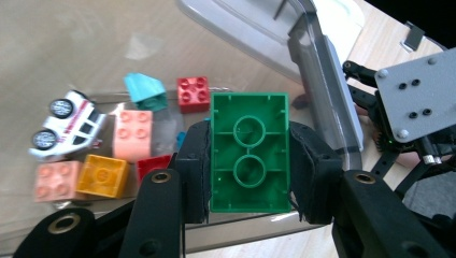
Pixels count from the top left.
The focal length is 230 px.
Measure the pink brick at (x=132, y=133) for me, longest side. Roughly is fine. 48 millimetres
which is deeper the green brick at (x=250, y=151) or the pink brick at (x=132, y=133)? the pink brick
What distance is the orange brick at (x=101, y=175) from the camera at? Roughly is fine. 200 millimetres
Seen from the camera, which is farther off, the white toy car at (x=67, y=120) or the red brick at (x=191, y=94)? the red brick
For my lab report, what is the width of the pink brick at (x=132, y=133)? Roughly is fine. 33 millimetres
